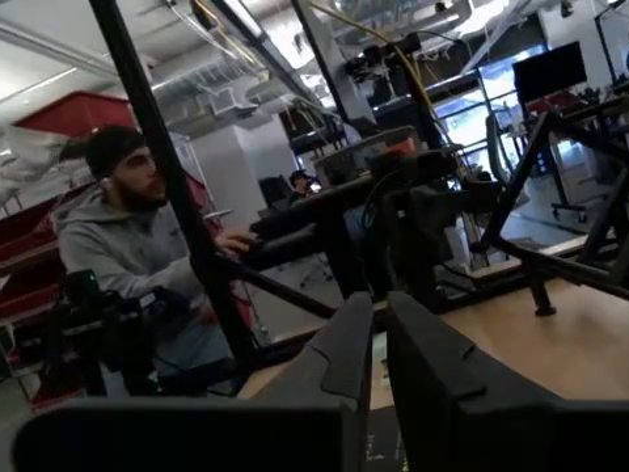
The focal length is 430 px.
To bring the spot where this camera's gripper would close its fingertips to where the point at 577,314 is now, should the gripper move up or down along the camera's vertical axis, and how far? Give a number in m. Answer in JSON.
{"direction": "down", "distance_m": 0.084}

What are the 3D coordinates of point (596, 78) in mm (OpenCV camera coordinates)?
(2202, -1232, 3195)

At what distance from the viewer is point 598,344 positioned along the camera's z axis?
0.459 m

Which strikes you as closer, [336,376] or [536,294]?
[336,376]

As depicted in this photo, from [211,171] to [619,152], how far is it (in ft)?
9.630

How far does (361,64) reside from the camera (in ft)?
3.740

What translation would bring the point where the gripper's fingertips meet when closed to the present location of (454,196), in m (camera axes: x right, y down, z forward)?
(0.171, -0.072, 0.455)

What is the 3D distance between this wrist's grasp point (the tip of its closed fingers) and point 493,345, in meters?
0.505

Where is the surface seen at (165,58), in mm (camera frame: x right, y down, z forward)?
(-1013, -1213, 2953)

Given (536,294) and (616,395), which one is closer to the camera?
(616,395)

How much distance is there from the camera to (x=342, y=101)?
958 millimetres

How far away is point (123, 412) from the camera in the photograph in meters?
0.035

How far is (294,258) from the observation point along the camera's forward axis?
3.166ft

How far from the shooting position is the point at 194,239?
74.1 cm

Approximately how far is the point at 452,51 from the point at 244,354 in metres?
3.697

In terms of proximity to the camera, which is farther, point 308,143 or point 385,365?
point 308,143

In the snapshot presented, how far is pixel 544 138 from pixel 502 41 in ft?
12.219

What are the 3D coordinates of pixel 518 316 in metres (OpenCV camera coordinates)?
(0.294, 0.116, 0.599)

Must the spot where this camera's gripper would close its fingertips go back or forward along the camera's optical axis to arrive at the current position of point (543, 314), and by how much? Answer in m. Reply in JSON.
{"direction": "forward", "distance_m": 0.465}

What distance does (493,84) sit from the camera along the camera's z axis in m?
3.672

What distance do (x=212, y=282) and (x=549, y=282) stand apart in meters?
0.565

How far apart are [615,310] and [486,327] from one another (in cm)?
16.2

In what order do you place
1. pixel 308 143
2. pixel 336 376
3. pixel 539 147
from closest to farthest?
1. pixel 336 376
2. pixel 539 147
3. pixel 308 143

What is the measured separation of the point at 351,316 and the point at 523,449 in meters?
0.049

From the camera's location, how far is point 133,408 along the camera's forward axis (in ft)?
0.116

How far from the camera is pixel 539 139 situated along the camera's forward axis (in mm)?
539

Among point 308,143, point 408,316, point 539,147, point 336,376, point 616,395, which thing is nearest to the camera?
point 336,376
